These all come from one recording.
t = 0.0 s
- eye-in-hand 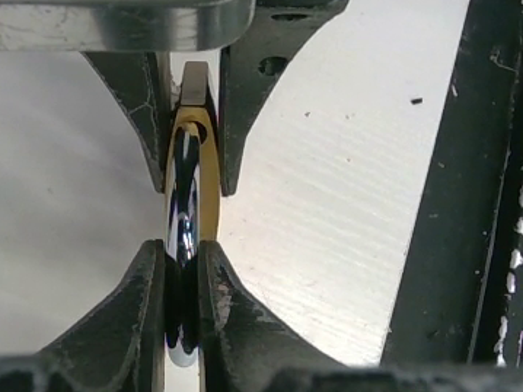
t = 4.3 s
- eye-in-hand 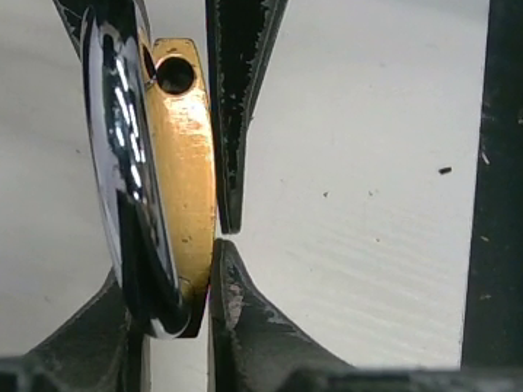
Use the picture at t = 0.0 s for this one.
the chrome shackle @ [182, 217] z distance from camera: 13.9cm
